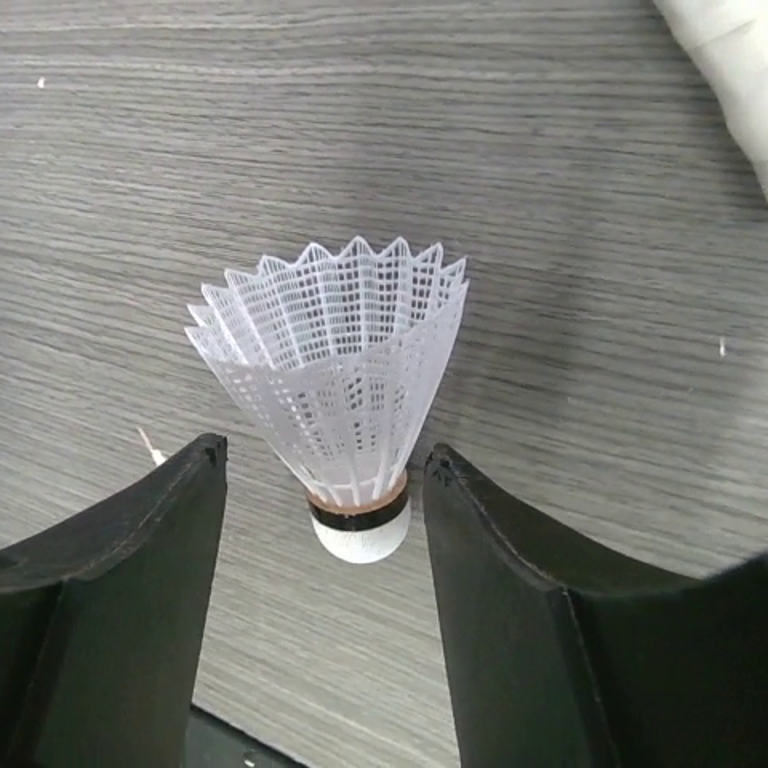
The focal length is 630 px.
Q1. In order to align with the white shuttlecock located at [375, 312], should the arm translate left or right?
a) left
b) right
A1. b

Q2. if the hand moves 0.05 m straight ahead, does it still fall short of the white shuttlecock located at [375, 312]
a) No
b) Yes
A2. a

